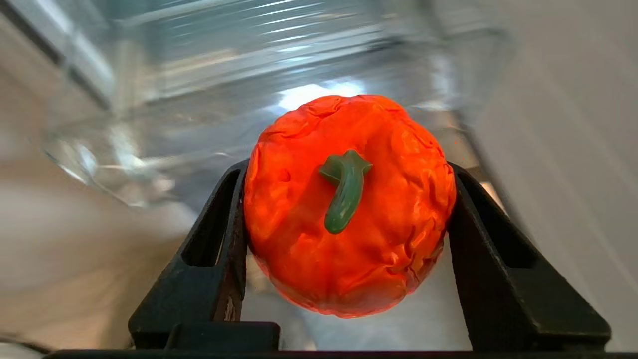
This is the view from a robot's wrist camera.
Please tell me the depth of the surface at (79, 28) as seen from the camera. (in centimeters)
About 46.4 centimetres.
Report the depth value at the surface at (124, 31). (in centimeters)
About 50.0 centimetres.
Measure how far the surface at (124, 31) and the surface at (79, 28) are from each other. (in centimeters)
About 5.6 centimetres.
